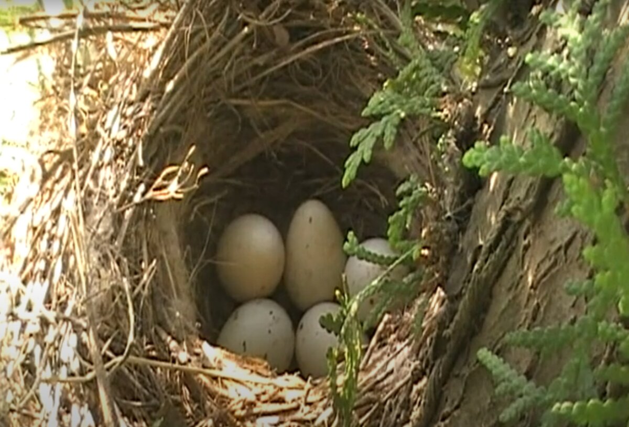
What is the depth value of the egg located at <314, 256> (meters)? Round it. ~0.26 meters
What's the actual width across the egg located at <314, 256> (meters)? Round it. ~0.01 meters
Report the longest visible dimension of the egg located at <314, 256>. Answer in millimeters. ~19 millimeters
